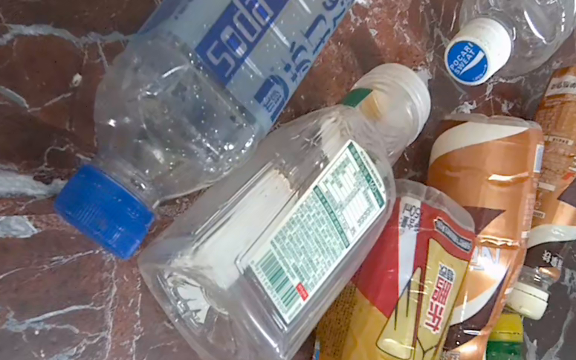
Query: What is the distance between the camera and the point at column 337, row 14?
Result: 0.202 metres.
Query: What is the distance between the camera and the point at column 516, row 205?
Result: 0.274 metres.
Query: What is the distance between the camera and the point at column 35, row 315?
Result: 0.184 metres.
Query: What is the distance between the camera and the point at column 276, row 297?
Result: 0.169 metres.
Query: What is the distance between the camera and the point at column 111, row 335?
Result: 0.201 metres.
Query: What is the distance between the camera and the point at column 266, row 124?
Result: 0.187 metres.
